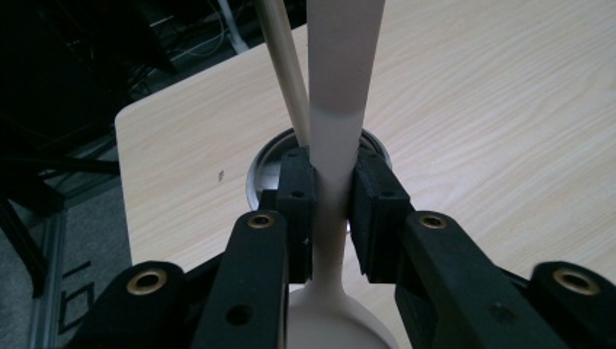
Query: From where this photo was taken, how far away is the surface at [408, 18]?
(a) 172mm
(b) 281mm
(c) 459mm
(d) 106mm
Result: (c)
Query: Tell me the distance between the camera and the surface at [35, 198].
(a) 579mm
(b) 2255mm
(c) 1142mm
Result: (c)
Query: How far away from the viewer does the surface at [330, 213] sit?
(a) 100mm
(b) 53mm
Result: (a)
